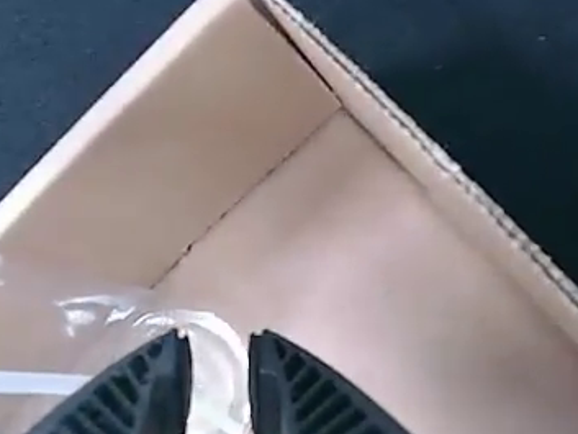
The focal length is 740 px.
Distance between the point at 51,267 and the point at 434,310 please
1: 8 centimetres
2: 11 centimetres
1: 8 centimetres

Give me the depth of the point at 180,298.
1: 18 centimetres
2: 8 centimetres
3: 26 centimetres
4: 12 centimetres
1: 18 centimetres

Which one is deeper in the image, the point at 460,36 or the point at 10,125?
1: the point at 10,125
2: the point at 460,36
1: the point at 10,125

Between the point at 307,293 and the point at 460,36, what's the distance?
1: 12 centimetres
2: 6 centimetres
2: 6 centimetres

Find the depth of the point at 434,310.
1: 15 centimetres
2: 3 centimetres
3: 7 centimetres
1: 15 centimetres

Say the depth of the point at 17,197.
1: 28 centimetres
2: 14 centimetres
2: 14 centimetres

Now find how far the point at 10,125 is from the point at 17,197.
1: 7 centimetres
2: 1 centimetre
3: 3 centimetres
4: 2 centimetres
1: 7 centimetres

